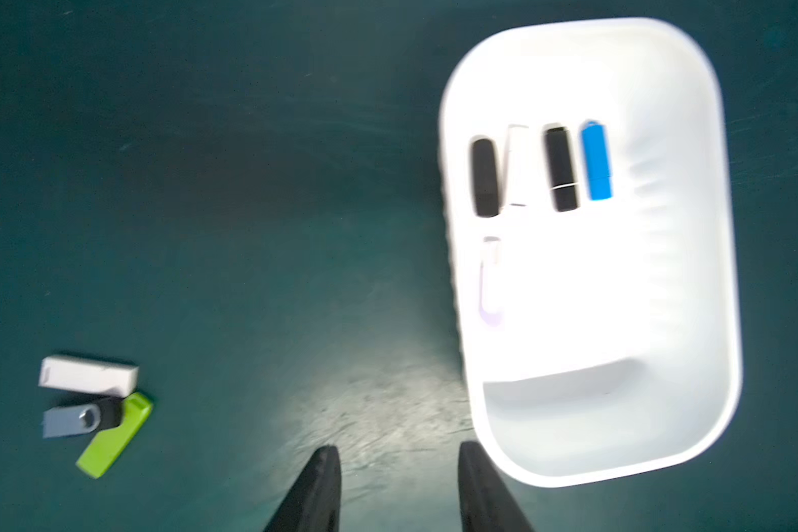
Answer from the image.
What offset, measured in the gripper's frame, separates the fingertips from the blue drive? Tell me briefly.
Approximately 0.141 m right, 0.041 m up and 0.193 m forward.
